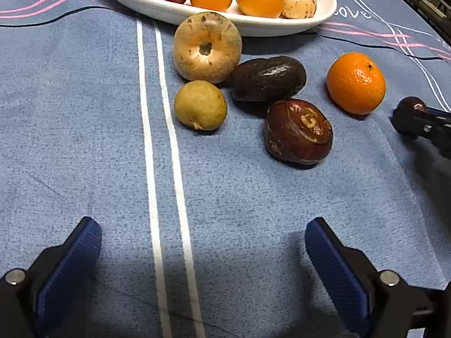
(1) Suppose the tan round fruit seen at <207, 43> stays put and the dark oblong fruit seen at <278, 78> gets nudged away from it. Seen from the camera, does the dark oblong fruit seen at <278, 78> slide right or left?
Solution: Right
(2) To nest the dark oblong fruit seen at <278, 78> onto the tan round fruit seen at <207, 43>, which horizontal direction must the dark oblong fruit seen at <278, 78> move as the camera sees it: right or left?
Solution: Left
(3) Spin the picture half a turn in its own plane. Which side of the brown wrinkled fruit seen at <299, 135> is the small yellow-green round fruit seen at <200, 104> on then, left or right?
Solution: Right
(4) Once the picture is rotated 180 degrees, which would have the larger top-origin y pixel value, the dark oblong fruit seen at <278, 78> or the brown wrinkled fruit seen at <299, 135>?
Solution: The dark oblong fruit
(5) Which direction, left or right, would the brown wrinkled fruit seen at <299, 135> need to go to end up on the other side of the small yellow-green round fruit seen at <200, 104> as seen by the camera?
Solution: Left
